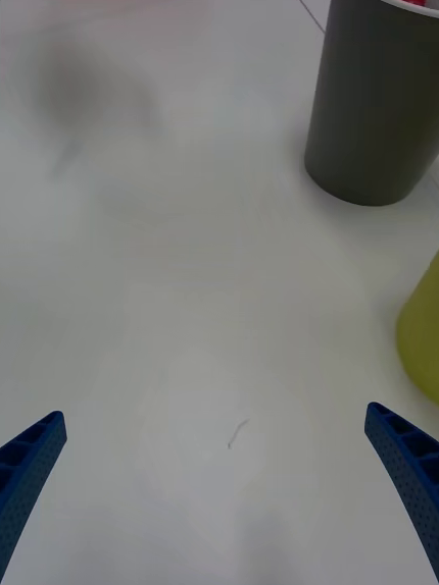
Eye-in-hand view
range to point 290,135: 59.7 cm
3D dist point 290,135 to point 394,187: 18.0 cm
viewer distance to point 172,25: 75.5 cm
